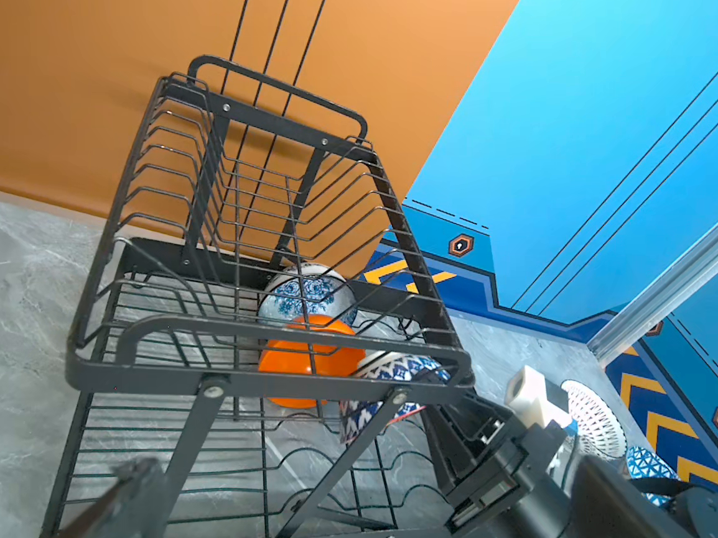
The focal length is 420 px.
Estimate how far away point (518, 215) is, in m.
0.679
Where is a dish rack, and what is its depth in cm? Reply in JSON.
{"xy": [252, 196], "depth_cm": 57.8}
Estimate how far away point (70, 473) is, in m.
0.322
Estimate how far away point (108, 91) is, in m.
0.469
